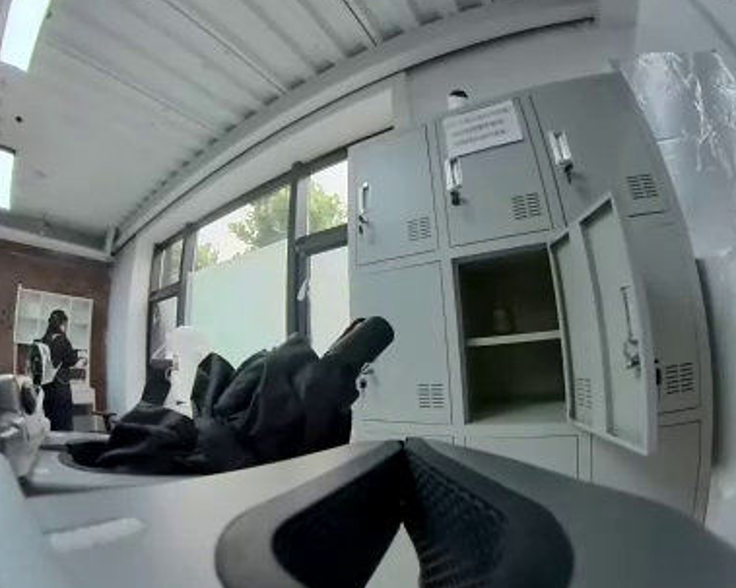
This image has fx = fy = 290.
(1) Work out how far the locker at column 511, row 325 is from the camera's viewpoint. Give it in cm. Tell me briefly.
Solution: Approximately 92 centimeters.
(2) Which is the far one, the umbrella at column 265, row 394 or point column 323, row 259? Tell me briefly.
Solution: It's point column 323, row 259.
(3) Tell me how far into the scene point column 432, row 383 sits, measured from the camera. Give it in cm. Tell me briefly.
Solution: Roughly 69 centimeters from the viewpoint.
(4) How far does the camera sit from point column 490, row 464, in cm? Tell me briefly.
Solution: Roughly 8 centimeters.
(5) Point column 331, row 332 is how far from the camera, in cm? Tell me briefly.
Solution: The camera is 179 centimeters from point column 331, row 332.
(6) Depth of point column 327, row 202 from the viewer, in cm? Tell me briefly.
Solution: Maybe 204 centimeters.
